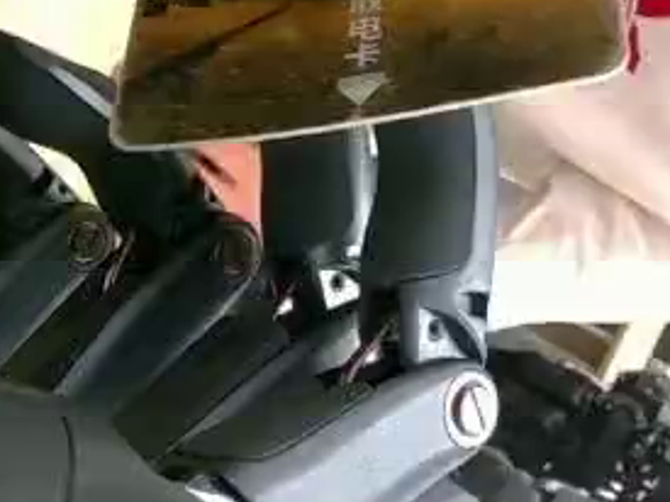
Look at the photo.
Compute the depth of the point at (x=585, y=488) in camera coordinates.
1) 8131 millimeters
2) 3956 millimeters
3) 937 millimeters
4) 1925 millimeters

4)

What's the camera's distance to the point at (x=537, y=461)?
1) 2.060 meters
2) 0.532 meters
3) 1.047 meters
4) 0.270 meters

1)

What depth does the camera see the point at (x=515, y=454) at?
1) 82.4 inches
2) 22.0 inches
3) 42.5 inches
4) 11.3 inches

1)

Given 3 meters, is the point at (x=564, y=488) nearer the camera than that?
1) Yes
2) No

1)

